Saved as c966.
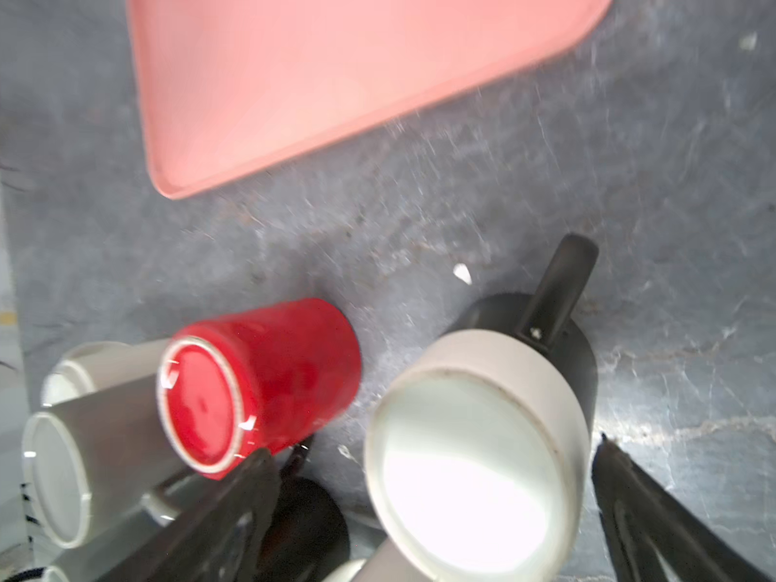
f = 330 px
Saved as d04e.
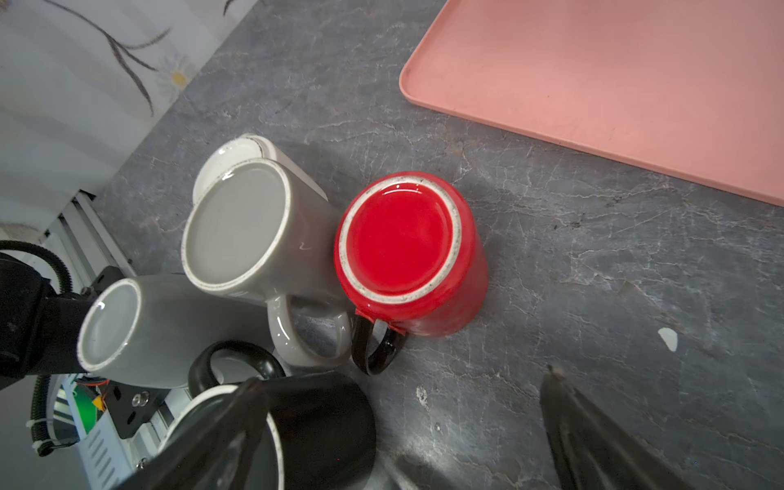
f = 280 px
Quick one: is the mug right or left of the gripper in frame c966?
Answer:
left
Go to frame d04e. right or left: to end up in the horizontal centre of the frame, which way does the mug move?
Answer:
right
